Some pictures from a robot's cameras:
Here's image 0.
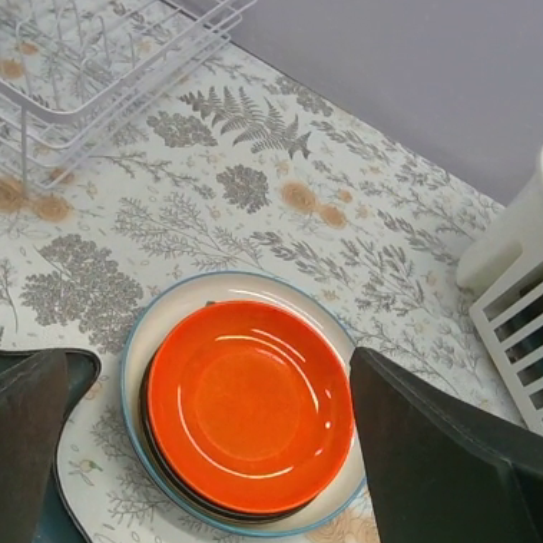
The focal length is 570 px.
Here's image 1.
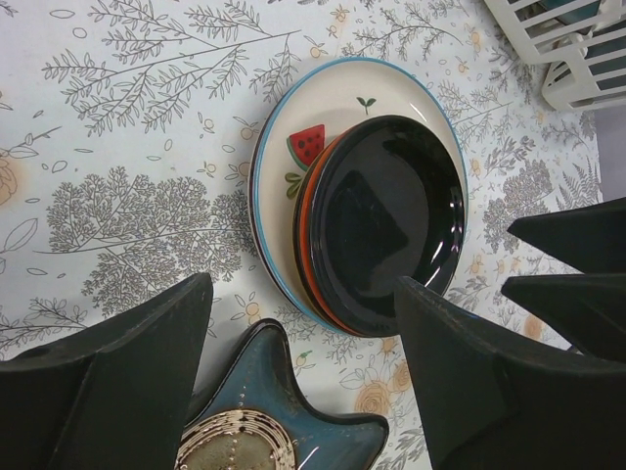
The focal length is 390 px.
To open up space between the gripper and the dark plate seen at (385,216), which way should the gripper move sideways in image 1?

left

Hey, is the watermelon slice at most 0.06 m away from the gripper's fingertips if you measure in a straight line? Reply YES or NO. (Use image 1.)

NO

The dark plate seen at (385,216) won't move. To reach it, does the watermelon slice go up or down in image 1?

down

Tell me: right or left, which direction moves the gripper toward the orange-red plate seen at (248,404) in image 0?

right

